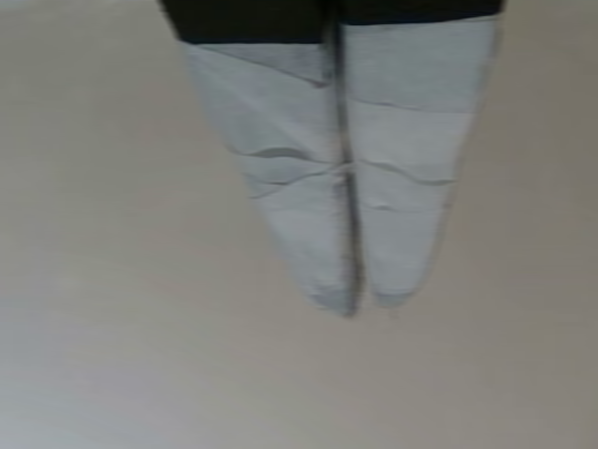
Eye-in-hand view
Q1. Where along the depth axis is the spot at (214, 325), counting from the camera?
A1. 13.3in

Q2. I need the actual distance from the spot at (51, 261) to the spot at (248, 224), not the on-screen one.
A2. 3.2in

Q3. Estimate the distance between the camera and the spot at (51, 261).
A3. 12.6in

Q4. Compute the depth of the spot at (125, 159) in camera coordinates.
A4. 11.3in

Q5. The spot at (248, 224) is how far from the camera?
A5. 11.9in

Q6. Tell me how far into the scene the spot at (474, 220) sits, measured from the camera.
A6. 11.5in

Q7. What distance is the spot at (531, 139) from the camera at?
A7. 10.5in

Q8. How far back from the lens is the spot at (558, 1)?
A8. 9.3in

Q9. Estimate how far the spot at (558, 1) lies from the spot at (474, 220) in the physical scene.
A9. 3.6in

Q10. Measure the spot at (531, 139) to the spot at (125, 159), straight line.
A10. 5.8in

